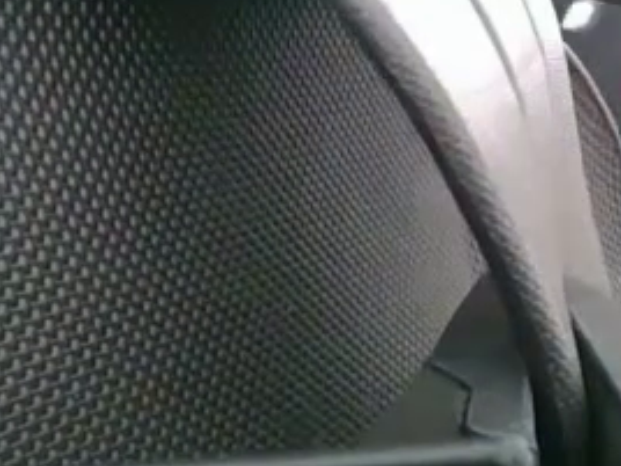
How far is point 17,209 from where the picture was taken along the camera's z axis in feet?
0.42

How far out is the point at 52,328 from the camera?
131 mm

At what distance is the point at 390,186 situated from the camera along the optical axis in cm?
15.3

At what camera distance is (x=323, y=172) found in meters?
0.15

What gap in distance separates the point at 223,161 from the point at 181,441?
4.9cm

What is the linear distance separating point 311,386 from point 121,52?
0.07 meters

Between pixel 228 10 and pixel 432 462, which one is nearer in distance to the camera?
pixel 432 462

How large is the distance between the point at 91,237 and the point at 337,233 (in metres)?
0.04

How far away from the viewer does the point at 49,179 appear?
129 millimetres

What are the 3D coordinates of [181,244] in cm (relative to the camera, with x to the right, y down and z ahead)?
(-2.1, 0.2, 13.9)

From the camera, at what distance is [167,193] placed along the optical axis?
13.7 centimetres

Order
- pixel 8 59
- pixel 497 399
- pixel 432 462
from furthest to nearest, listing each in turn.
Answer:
1. pixel 8 59
2. pixel 497 399
3. pixel 432 462

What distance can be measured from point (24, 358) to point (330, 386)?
5.2 cm

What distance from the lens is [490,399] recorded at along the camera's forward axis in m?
0.07

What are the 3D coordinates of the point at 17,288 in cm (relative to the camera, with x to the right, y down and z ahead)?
(-4.4, 0.8, 12.9)

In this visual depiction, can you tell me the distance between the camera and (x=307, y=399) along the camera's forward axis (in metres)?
0.15

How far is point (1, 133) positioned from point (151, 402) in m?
0.05

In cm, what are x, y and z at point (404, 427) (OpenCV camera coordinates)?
(0.8, 1.6, 6.4)

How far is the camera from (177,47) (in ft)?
0.44

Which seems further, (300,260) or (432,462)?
(300,260)

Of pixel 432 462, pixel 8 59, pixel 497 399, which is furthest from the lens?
pixel 8 59

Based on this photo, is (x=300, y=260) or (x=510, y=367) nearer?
(x=510, y=367)

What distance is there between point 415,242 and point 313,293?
24 millimetres
